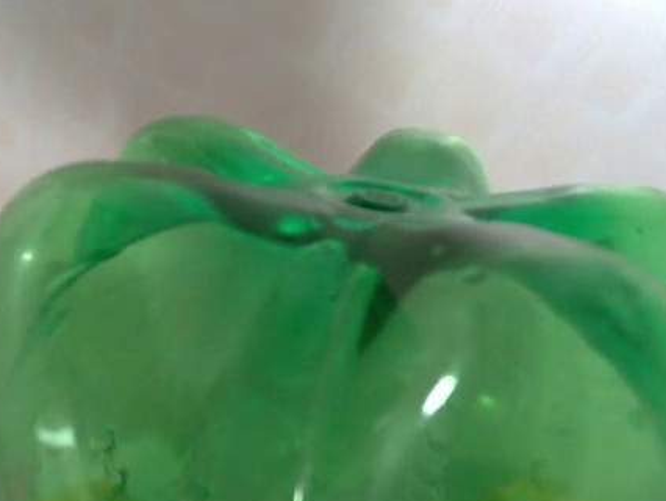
estimated depth of point (214, 93) (inches):
12.5
estimated depth of point (623, 171) (inches):
12.4
estimated depth of point (596, 140) (inches):
12.1
estimated depth of point (471, 61) (inches):
11.4
estimated depth of point (132, 8) (inches):
11.5
estimated depth of point (200, 57) (inches):
12.0
distance between point (469, 49) and point (596, 140) (inches):
3.1
Euclidean distance point (471, 61) to point (200, 57) (inches):
5.1
